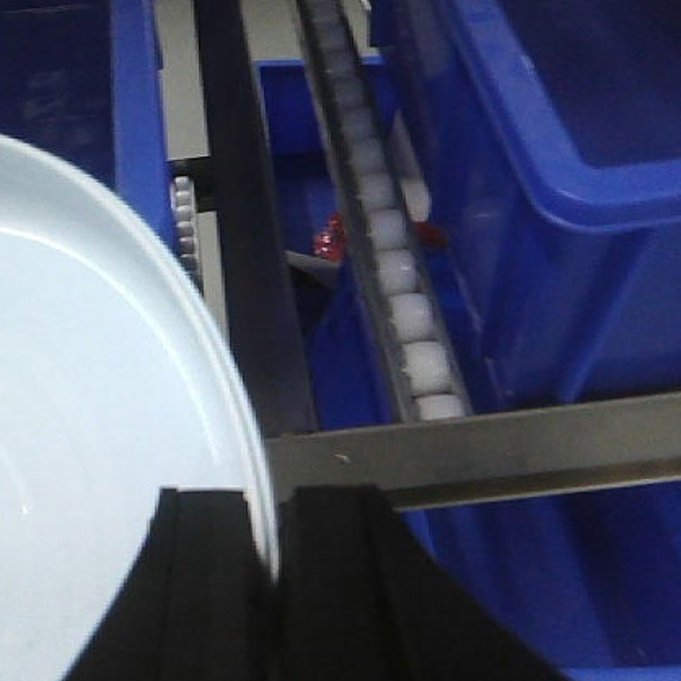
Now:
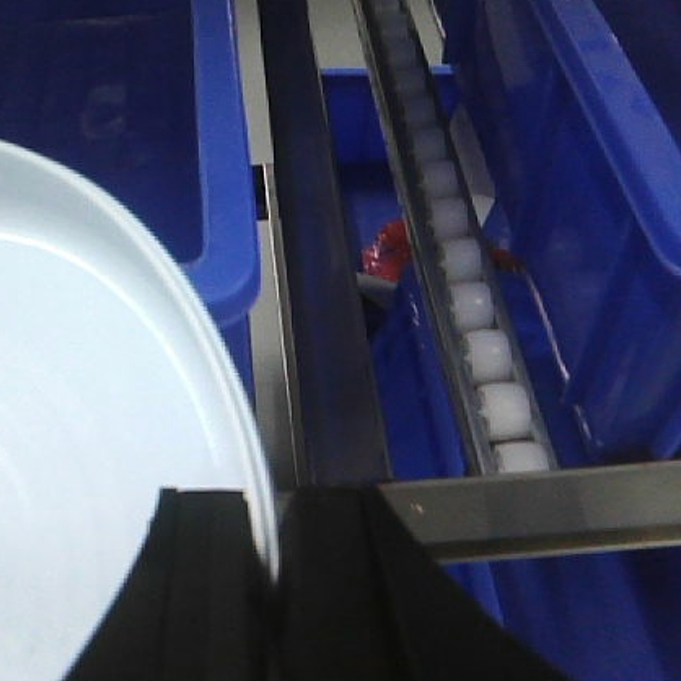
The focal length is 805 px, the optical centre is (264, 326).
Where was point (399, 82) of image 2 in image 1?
[330, 65]
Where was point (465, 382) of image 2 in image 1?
[389, 342]
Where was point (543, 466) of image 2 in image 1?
[459, 414]
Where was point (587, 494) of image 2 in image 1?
[499, 439]
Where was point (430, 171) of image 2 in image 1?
[359, 149]
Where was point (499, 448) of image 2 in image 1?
[419, 401]
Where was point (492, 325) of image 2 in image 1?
[416, 289]
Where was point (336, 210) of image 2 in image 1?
[266, 186]
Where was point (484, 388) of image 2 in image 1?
[407, 347]
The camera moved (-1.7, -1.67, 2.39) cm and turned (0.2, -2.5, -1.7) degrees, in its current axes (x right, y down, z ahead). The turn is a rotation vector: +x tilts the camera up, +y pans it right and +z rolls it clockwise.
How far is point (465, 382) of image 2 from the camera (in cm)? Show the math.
In image 1: (389, 342)
Lens distortion: small
Without the rotation = (389, 342) rotated by (-0.2, 2.5, 1.7) degrees = (425, 349)
Shift in x = 425 - 465 = -40 px
Pixels from centre = 425 - 264 = 161 px
Depth = (focal length * move right - pixels from centre * move ahead) / shift = (805 * (-1.7) - 161 * 2.39) / (-40) = (-1368.5 - 384.79) / (-40) = -1753.29 / (-40) = 43.8 cm
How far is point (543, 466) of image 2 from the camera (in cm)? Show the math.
In image 1: (459, 414)
Lens distortion: small
Without the rotation = (459, 414) rotated by (-0.2, 2.5, 1.7) degrees = (494, 424)
Shift in x = 494 - 543 = -49 px
Pixels from centre = 494 - 264 = 230 px
Depth = (focal length * move right - pixels from centre * move ahead) / shift = (805 * (-1.7) - 230 * 2.39) / (-49) = (-1368.5 - 549.7) / (-49) = -1918.2 / (-49) = 39.1 cm
